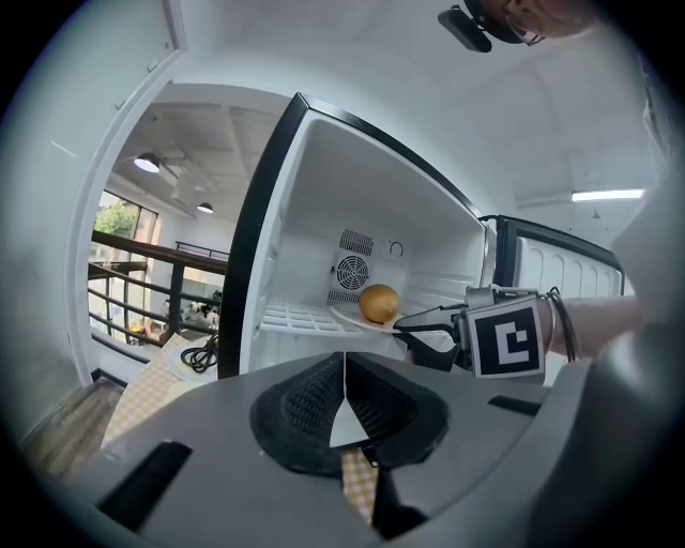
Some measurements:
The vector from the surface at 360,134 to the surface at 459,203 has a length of twenty centimetres.
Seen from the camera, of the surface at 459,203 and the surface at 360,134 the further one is the surface at 459,203.
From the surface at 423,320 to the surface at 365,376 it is fourteen centimetres.
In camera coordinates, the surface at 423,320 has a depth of twenty centimetres.
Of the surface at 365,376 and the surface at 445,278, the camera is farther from the surface at 445,278.
